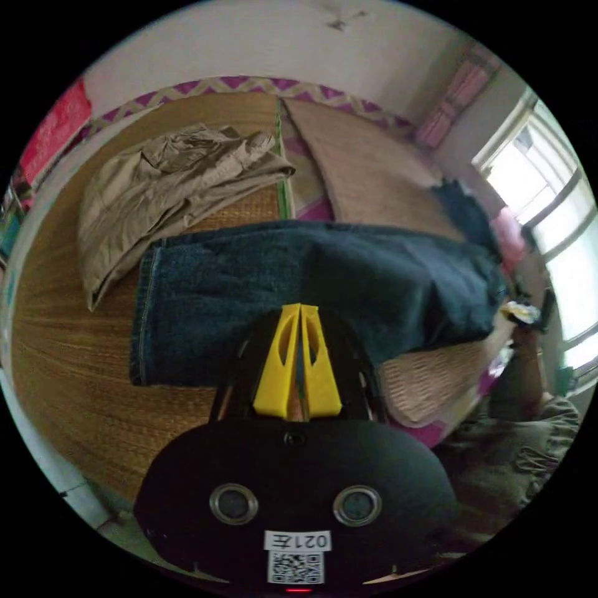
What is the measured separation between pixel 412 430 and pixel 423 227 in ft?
2.011

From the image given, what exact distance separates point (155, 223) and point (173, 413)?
304 mm

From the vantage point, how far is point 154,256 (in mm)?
203

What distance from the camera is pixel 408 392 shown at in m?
0.274

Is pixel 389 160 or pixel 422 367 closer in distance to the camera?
pixel 422 367

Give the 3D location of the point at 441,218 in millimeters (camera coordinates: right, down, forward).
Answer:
(644, -403, 597)

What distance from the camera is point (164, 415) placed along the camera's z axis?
172 mm

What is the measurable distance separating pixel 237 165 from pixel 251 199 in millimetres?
92

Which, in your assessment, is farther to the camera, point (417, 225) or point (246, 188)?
point (417, 225)

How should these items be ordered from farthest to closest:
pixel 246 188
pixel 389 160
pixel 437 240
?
1. pixel 389 160
2. pixel 437 240
3. pixel 246 188

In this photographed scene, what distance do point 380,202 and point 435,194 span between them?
2.120 ft

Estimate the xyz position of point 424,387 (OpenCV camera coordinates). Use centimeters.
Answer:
(24.9, 16.6, 28.4)

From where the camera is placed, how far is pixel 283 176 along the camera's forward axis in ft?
1.160

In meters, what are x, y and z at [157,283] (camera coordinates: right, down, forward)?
(-0.205, -0.032, 0.198)

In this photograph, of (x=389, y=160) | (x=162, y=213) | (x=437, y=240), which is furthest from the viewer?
(x=389, y=160)

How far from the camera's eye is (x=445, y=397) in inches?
11.16

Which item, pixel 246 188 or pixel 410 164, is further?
pixel 410 164

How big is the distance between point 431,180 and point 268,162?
4.052ft

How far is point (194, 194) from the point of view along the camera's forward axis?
251 mm

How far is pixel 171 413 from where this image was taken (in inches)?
6.95

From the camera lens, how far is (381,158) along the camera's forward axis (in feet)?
2.221

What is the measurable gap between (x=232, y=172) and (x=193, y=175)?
0.091m

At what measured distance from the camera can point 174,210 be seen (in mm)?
237
